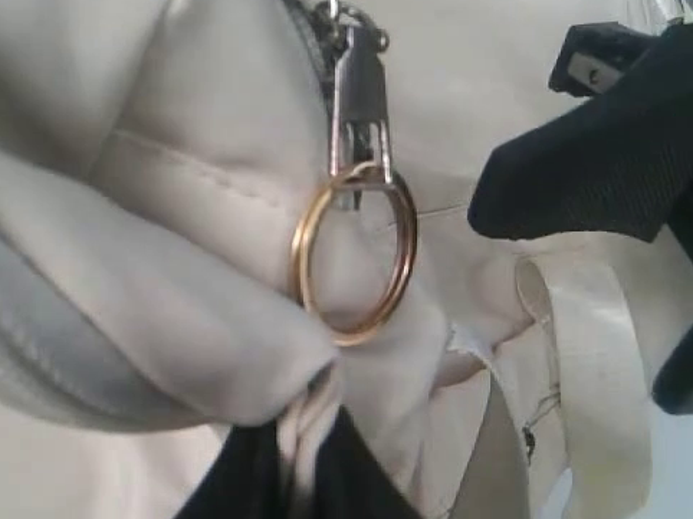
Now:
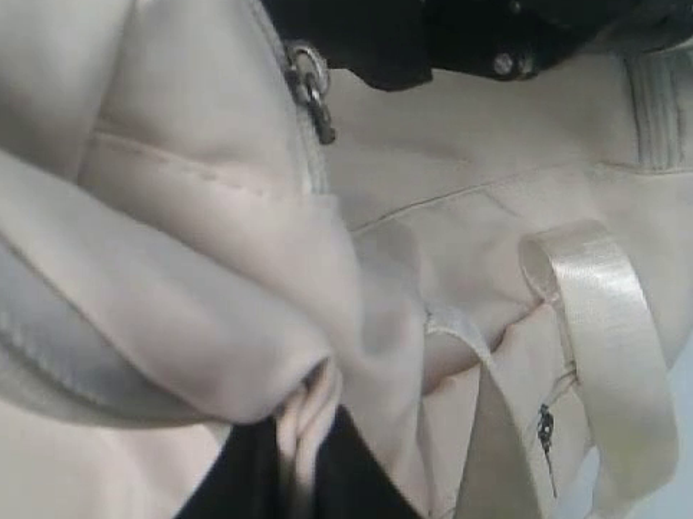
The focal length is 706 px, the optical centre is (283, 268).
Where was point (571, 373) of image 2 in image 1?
[554, 395]
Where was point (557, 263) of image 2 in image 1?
[552, 287]
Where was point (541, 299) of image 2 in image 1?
[532, 320]
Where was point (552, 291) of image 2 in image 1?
[544, 313]
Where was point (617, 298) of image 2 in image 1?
[607, 326]
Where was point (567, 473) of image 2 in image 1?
[540, 492]
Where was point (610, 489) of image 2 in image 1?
[580, 511]
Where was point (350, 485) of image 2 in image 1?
on the gripper
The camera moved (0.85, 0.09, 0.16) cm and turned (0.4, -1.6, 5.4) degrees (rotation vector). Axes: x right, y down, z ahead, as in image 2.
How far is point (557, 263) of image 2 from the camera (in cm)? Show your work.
In image 1: (552, 287)
Lens distortion: small
Corrected for the turn = (552, 287) rotated by (-0.4, 1.6, -5.4) degrees = (576, 266)
Parallax in x = 576 - 557 = 19 px
Pixels from centre = 576 - 283 = 293 px
Depth = (focal length · move right - pixels from centre · move ahead) / parallax = (706 · 0.85 - 293 · 0.16) / 19 = (600.1 - 46.88) / 19 = 553.22 / 19 = 29.1 cm
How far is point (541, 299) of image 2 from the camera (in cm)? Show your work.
In image 1: (532, 320)
Lens distortion: small
Corrected for the turn = (532, 320) rotated by (-0.4, 1.6, -5.4) degrees = (559, 301)
Parallax in x = 559 - 541 = 18 px
Pixels from centre = 559 - 283 = 276 px
Depth = (focal length · move right - pixels from centre · move ahead) / parallax = (706 · 0.85 - 276 · 0.16) / 18 = (600.1 - 44.16) / 18 = 555.94 / 18 = 30.9 cm
